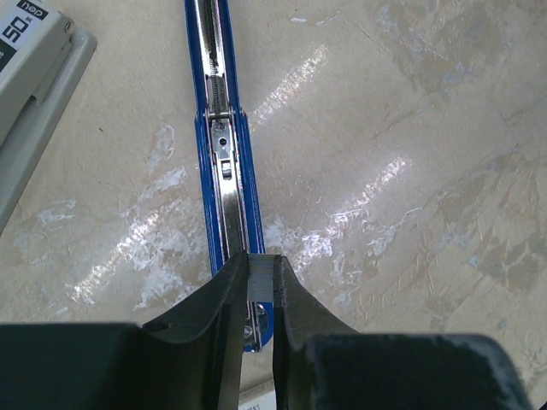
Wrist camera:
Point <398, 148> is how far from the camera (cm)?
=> 22.2
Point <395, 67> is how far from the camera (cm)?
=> 21.8
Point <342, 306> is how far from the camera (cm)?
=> 22.6
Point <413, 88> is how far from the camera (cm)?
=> 22.1
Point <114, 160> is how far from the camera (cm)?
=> 20.3
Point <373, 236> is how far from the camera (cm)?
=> 22.5
